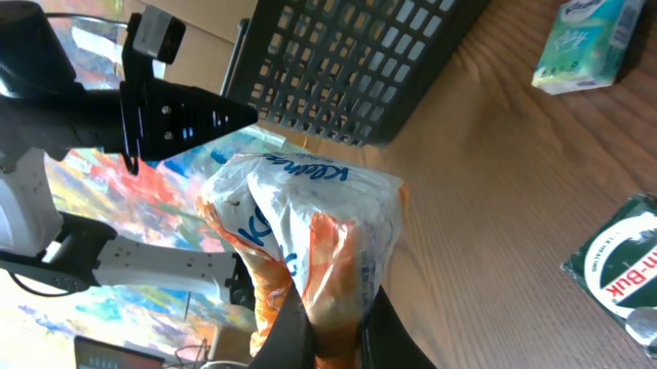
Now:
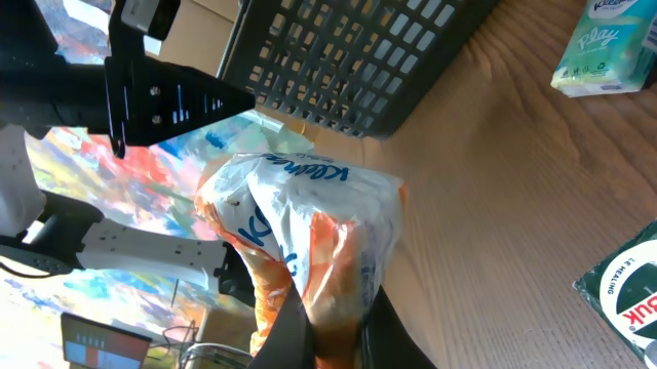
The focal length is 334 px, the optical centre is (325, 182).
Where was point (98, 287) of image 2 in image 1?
[109, 309]
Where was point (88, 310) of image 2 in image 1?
[101, 332]
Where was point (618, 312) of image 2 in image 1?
[601, 287]
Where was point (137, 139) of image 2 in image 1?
[150, 155]
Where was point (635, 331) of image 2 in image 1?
[617, 303]
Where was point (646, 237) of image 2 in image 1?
[622, 216]
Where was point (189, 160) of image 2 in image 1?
[195, 178]
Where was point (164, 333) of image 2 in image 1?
[176, 353]
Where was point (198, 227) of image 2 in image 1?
[206, 243]
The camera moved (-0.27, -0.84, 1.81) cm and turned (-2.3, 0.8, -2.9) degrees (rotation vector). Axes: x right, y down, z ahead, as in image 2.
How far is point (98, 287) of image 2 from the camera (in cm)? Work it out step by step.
Match in image 1: (109, 309)
Lens distortion: small
Without the rotation = (109, 309) rotated by (2.3, -0.8, 2.9) degrees = (100, 284)
Disparity in y = 284 - 287 = -3 px, too small to triangulate
Depth ≈ 153.8 cm
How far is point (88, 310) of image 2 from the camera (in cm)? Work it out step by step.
Match in image 1: (101, 332)
Lens distortion: small
Without the rotation = (101, 332) rotated by (2.3, -0.8, 2.9) degrees = (91, 306)
Disparity in y = 306 - 310 = -4 px, too small to triangulate
Depth ≈ 159.9 cm
